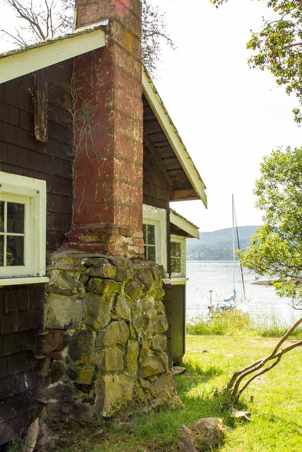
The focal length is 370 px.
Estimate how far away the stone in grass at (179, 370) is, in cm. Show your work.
Edges: (172, 370), (186, 370)
True span ~ 24.9 cm
Span in pixels = 186 - 172 = 14 px
Distance = focal length * true span / span in pixels = 370 * 24.9 / 14 = 658.1 cm
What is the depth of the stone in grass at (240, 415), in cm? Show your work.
Edges: (230, 412), (251, 418)
True span ~ 25.4 cm
Span in pixels = sqrt((251 - 230)**2 + (418 - 412)**2) = 22 px
Distance = focal length * true span / span in pixels = 370 * 25.4 / 22 = 427.2 cm
